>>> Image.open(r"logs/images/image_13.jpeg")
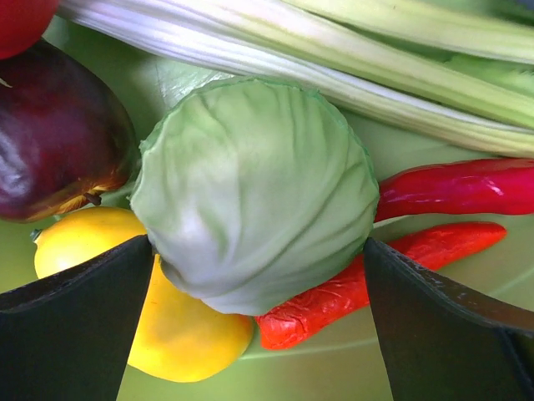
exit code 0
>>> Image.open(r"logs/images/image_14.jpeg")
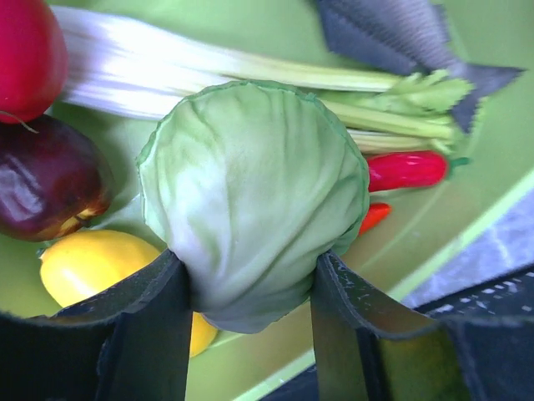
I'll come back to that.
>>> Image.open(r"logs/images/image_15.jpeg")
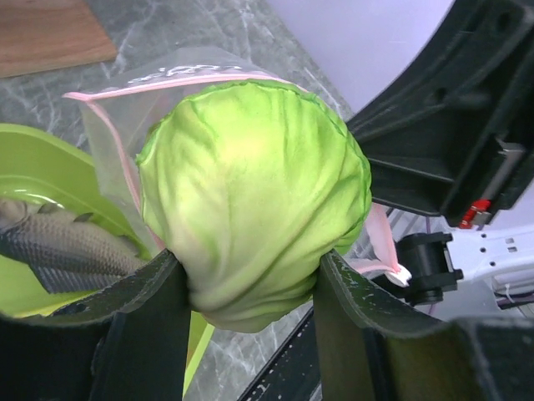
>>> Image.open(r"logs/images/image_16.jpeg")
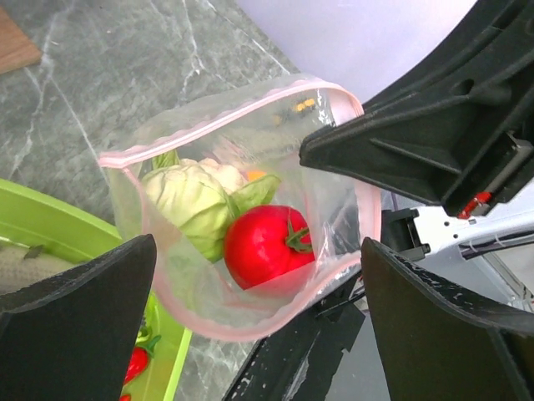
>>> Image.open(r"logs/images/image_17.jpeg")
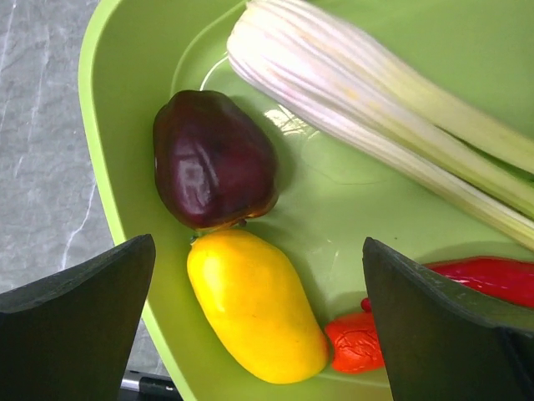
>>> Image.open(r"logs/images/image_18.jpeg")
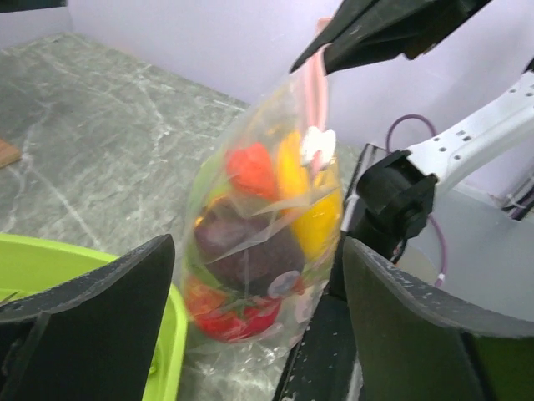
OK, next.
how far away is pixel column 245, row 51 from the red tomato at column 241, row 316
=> It comes to 56.4 cm.
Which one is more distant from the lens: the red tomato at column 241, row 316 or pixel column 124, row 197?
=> Pixel column 124, row 197 is the more distant one.
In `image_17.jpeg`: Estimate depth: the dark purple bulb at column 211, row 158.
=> Depth: 18.5 cm.
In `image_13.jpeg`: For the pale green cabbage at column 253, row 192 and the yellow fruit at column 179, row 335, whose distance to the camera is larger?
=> The yellow fruit is deeper.
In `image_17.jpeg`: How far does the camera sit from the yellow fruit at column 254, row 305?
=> Around 21.3 cm.
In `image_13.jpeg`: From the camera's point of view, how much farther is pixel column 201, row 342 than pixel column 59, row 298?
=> Pixel column 201, row 342 is 9.1 cm farther back.
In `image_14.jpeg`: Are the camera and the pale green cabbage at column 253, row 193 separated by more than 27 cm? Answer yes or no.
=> no
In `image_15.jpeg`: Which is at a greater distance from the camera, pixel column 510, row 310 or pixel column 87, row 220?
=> Pixel column 510, row 310 is farther.
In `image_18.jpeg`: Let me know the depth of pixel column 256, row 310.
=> Estimated at 27.7 cm.
